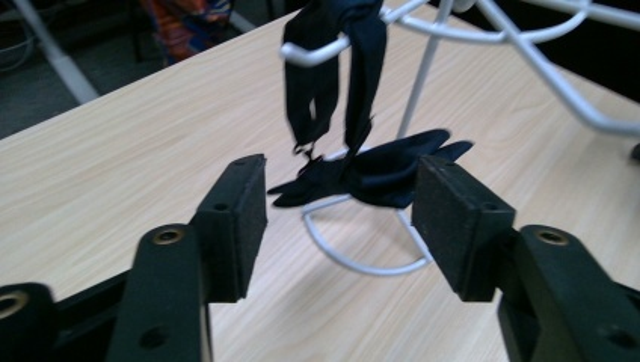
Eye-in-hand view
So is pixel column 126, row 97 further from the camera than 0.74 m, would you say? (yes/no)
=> no
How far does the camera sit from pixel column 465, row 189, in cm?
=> I'd say 8.5 cm.
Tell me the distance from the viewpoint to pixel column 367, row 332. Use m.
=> Close to 0.245 m.
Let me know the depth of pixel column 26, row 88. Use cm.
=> Looks like 135.5 cm.
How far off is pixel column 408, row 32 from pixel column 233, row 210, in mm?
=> Just about 510 mm.
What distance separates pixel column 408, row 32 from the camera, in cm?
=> Close to 50.1 cm.
